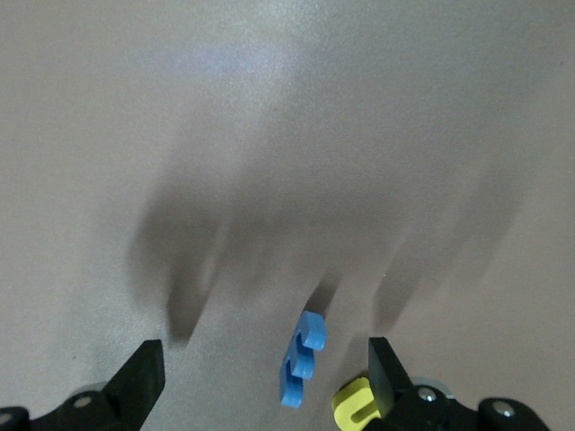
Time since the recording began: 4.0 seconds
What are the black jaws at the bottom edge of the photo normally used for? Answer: Gripping and picking up objects
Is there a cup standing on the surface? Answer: No, there isn't
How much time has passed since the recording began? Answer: 4.0 seconds have passed since the recording began.
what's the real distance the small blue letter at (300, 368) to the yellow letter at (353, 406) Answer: Around 4.5 centimeters.
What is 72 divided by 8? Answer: Nine
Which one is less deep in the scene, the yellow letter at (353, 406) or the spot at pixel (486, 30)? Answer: The spot at pixel (486, 30).
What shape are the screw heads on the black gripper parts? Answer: Round
